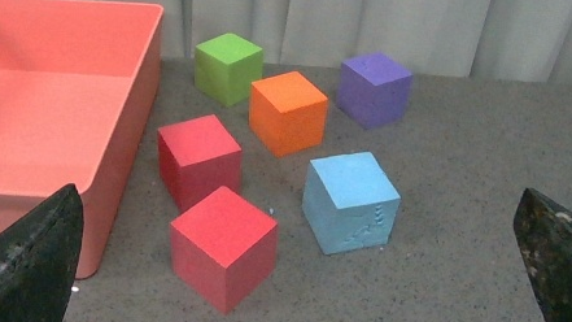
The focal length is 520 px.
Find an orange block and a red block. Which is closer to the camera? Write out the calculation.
Orange block: at (289, 109), depth ≈ 52.6 cm
Red block: at (223, 242), depth ≈ 37.9 cm
Depths: 37.9 < 52.6
Closer: red block
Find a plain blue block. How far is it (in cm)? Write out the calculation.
Location: (349, 196)
Opposite edges: (342, 154), (359, 247)
Size in the image = √((359 - 342)² + (247 - 154)²) = 95 px
Actual size ≈ 8.2 cm
Depth = focal length × actual size / size in the image = 520 × 8.2 / 95 = 44.9 cm
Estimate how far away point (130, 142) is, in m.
0.500
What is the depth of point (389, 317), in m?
0.401
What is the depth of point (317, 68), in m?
0.721
